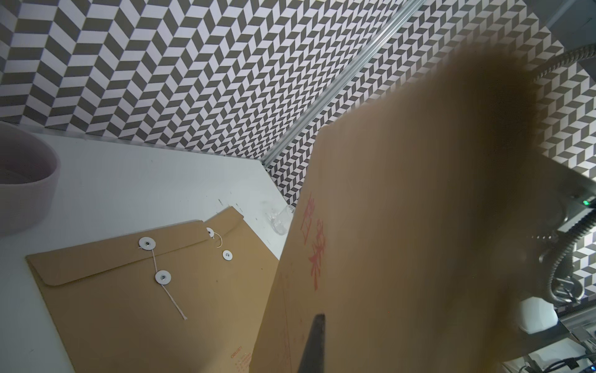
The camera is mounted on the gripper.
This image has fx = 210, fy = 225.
- point <103, 279> depth estimate: 30.3 cm
- sensor-to-point <127, 344> distance: 28.4 cm
- camera-to-point <339, 104> distance: 78.3 cm
- more remote of point <394, 77> and point <165, 262>: point <394, 77>
